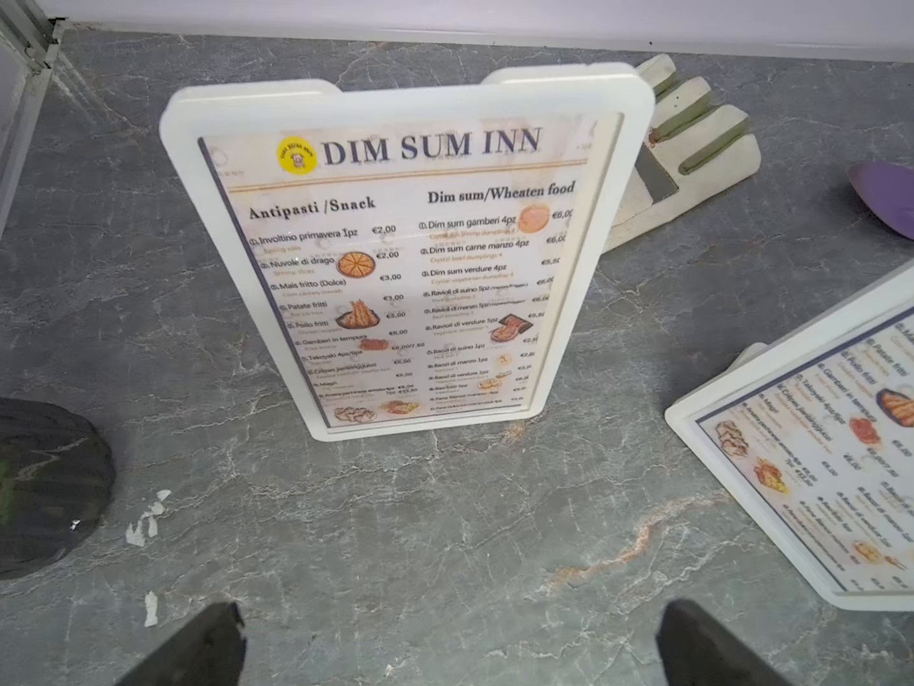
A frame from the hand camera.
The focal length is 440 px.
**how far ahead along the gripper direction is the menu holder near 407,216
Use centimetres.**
12.4cm

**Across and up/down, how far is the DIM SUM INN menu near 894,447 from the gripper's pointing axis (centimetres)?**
Right by 25.0cm, down by 5.1cm

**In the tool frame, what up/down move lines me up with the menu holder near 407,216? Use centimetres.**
Up by 6.4cm

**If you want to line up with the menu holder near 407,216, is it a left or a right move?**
Left

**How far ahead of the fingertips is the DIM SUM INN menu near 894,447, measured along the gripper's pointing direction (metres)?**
0.136m

